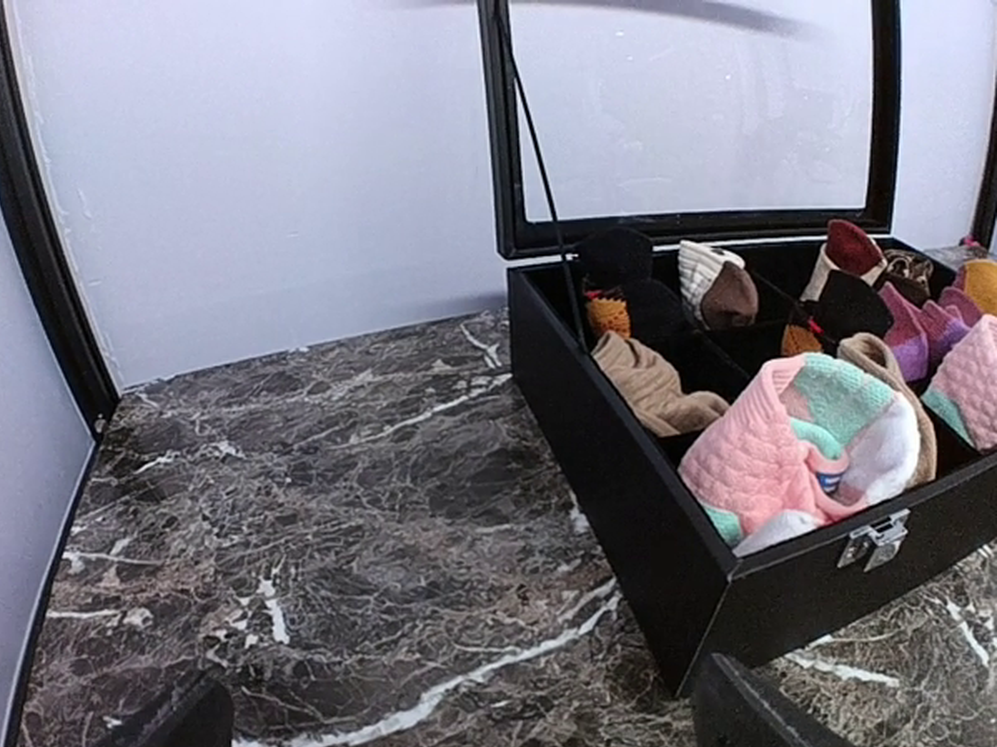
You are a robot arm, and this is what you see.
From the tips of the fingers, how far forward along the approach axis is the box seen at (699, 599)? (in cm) around 5.8 cm
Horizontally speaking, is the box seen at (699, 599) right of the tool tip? yes
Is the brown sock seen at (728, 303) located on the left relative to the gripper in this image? no
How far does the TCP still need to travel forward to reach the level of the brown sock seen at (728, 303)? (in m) around 0.233 m
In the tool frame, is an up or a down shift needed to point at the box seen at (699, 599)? down
